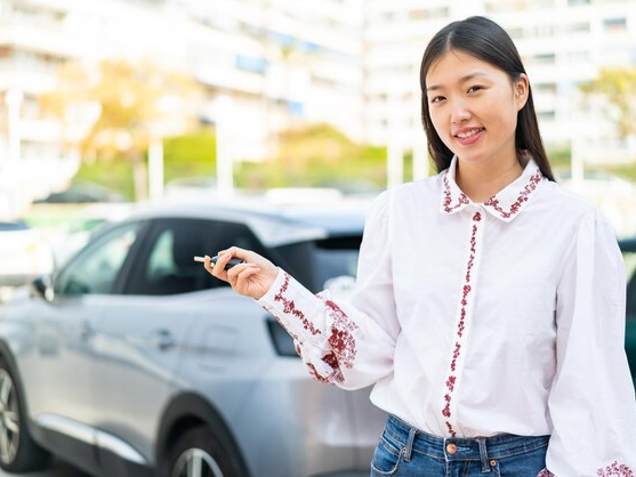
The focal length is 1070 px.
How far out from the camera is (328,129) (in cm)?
7300

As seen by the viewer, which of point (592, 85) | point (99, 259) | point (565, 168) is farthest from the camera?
point (565, 168)

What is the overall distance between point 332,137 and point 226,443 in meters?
67.9

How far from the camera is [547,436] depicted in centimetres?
214

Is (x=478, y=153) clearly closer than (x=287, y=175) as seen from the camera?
Yes

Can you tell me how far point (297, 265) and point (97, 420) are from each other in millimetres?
1493

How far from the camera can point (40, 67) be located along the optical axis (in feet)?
210

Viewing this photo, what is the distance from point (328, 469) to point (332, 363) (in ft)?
4.28

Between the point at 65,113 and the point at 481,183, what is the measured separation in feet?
175

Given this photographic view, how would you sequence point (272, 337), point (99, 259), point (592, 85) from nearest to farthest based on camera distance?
point (272, 337) → point (99, 259) → point (592, 85)

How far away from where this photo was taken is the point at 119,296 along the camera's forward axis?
503cm

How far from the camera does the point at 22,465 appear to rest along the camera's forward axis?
6002 millimetres

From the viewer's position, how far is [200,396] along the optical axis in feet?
13.4

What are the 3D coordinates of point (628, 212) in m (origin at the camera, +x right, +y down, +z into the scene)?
(7.01, -0.58, 24.18)

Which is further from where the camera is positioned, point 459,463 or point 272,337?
point 272,337

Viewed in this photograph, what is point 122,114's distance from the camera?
53.3 metres

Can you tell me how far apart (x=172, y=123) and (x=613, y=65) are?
79.5 ft

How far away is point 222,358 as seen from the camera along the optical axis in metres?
4.05

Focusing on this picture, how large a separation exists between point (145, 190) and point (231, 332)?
160 feet

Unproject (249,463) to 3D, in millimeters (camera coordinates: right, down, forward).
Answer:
(-242, 797, 3794)

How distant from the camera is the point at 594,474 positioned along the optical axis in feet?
6.62

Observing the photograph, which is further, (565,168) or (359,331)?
(565,168)

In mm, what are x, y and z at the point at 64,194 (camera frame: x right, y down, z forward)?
(-10663, -1849, 45219)
